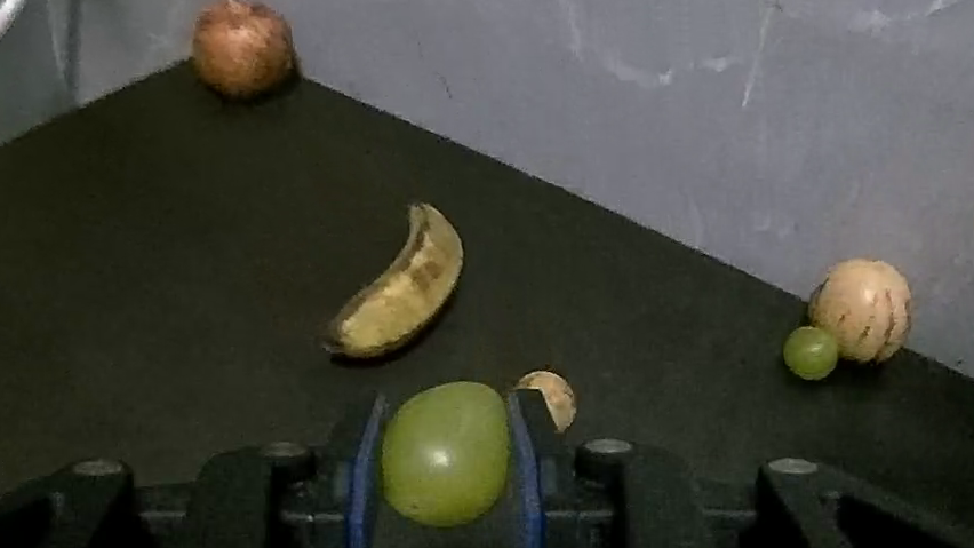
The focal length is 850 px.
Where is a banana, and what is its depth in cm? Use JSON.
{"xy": [407, 294], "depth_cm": 36.2}
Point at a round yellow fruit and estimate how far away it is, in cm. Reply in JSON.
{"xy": [864, 300], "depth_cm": 36.6}
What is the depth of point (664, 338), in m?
0.40
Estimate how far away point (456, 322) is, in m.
0.39
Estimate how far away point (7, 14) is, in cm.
60.4
